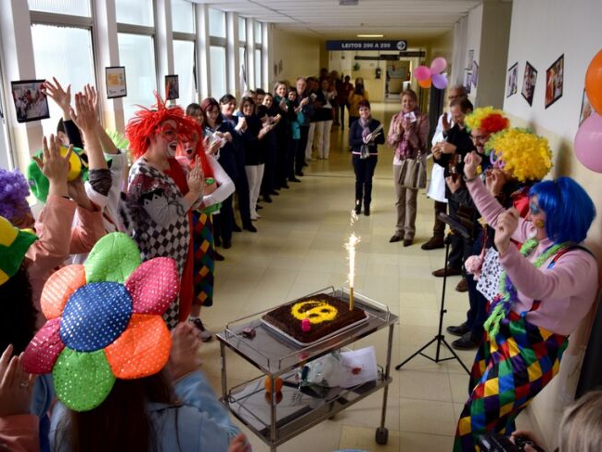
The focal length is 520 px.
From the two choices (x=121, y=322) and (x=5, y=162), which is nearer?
(x=121, y=322)

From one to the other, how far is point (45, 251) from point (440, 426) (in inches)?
92.6

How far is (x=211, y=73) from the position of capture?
9115 millimetres

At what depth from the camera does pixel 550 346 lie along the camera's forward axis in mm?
2249

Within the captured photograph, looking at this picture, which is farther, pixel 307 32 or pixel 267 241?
pixel 307 32

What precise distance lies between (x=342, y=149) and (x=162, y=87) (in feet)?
21.1

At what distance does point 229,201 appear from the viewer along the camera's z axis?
601cm

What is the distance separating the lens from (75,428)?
120 cm

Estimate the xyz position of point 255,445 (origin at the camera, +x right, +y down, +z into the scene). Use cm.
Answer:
(-26, 124, 292)

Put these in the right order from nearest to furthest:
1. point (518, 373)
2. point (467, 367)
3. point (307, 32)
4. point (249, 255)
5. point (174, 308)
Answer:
point (518, 373) < point (174, 308) < point (467, 367) < point (249, 255) < point (307, 32)

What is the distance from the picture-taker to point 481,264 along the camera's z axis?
3.01m

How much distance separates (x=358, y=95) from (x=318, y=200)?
567 centimetres

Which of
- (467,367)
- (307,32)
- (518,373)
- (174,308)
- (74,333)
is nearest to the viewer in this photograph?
(74,333)

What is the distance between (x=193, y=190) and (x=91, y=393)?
82.3 inches

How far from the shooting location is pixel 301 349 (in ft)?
8.04

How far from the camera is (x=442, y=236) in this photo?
6021 millimetres

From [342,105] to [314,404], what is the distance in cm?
1382

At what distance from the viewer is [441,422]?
309cm

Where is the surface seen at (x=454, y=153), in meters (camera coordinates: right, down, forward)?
(1.41, -0.66, 4.79)

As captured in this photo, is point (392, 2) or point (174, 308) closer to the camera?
point (174, 308)

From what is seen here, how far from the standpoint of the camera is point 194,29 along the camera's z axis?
822cm

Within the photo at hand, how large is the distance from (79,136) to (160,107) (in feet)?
1.94

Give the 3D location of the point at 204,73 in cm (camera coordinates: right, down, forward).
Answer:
(-157, -248, 844)
